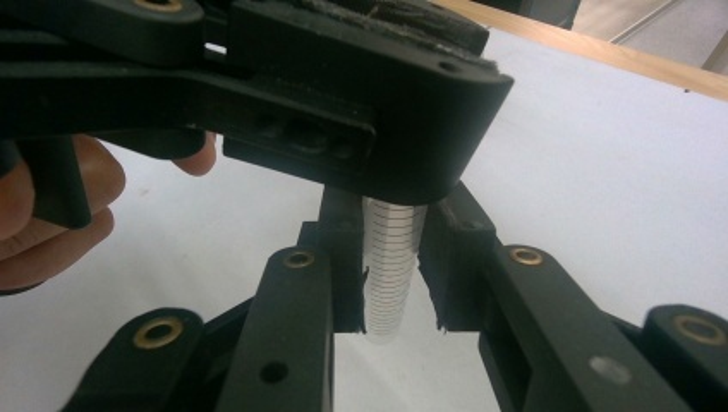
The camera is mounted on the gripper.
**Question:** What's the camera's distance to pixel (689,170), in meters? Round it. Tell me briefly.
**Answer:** Pixel (689,170) sits 0.26 m from the camera.

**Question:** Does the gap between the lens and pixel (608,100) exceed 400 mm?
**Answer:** No

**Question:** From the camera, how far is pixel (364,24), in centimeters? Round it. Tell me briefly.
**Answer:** Relative to the camera, pixel (364,24) sits at a depth of 7 cm.

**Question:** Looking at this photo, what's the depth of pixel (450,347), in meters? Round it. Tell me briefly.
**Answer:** The range from the camera to pixel (450,347) is 0.18 m.

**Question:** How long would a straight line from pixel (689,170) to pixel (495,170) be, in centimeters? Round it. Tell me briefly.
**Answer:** Measured point to point, pixel (689,170) and pixel (495,170) are 13 cm apart.

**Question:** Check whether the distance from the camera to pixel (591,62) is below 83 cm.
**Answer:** Yes

